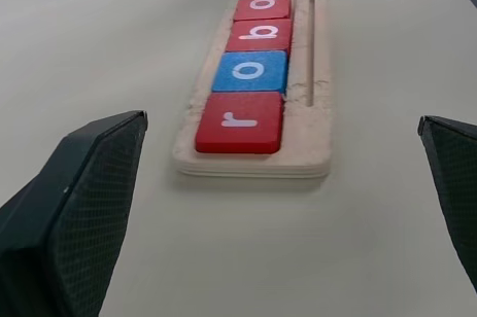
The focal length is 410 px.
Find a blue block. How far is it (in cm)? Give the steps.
Location: (244, 71)
Opposite edges: (218, 70), (287, 72)
Span in the image = √((287 - 218)² + (72 - 70)²) = 69 px
Actual span ≈ 3.1 cm
Distance from the camera = focal length × actual span / span in the image = 410 × 3.1 / 69 = 18.4 cm
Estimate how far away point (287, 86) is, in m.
0.17
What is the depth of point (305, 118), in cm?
15.6
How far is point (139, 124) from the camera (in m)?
0.10
